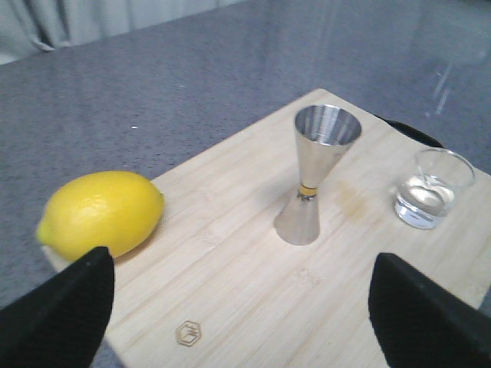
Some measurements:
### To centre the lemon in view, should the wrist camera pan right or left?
left

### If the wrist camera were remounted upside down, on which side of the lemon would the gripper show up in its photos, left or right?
left

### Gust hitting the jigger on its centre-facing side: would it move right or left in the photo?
right

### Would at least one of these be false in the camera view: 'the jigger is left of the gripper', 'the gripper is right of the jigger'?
yes

